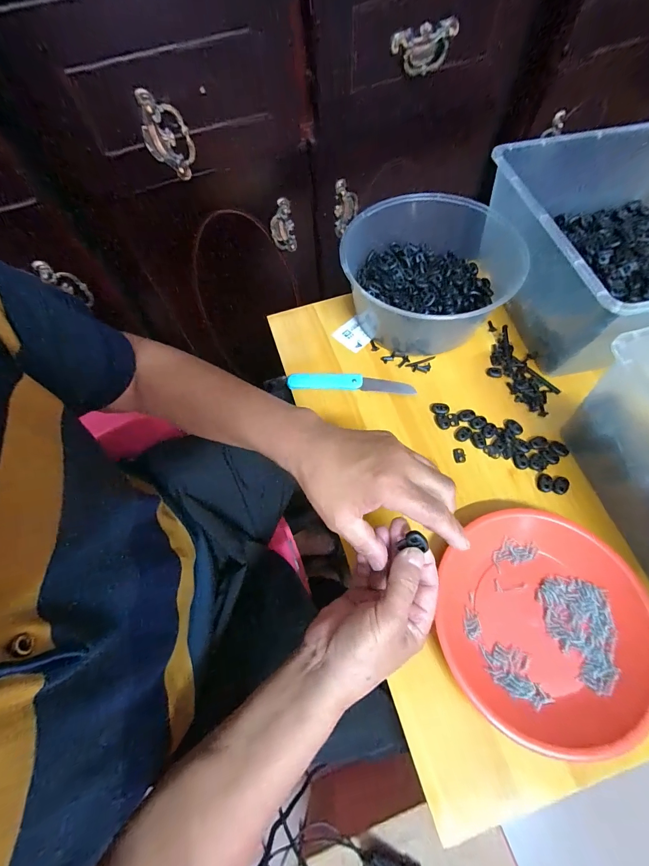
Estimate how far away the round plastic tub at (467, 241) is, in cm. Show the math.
Edges: (340, 266), (529, 266)
Actual size ≈ 26.7 cm
Size in pixels = 529 - 340 = 189 px
Focal length ≈ 340 px
Depth = focal length * actual size / size in pixels = 340 * 26.7 / 189 = 48.0 cm
